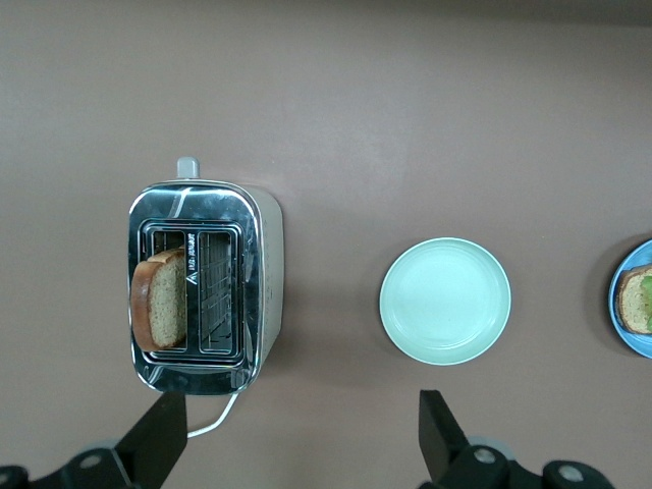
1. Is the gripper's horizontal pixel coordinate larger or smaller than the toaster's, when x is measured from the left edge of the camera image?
larger
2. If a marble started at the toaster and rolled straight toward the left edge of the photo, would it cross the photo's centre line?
no
